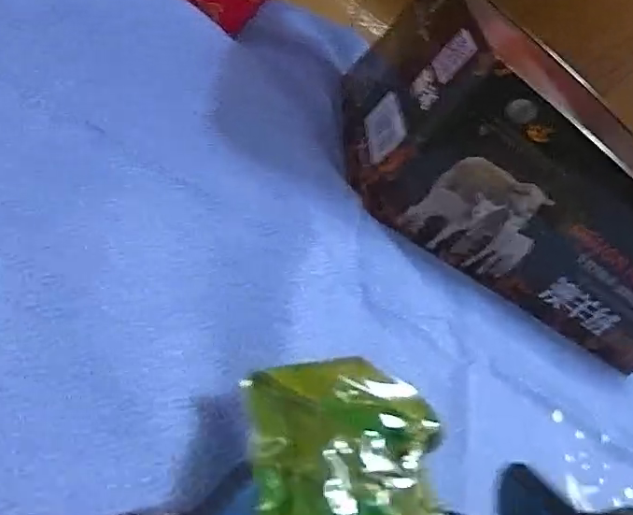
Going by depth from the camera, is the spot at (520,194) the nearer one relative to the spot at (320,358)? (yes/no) No.
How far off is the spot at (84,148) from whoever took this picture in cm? 19.9 cm.
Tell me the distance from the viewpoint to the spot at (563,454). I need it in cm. 25.6 cm.
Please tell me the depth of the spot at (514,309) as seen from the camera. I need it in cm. 31.8 cm.
